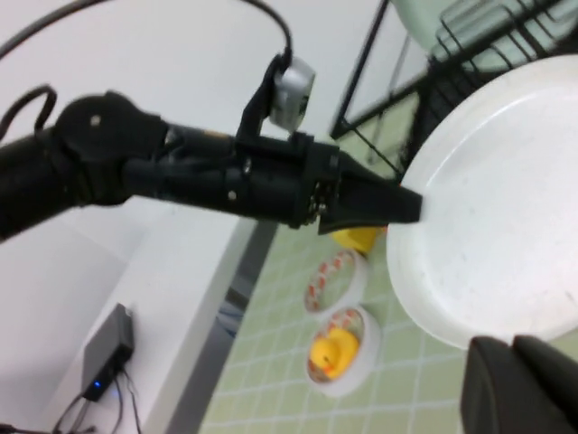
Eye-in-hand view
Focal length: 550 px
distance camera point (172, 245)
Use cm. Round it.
Maybe 118 cm.
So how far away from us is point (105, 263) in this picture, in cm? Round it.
Estimated at 165 cm.
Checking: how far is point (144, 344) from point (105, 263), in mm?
Around 757 mm, point to point.
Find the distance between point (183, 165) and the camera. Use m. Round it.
The camera is 0.35 m from point (183, 165).
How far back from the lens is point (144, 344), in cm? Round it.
Around 96 cm.
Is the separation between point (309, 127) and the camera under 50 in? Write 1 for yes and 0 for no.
1
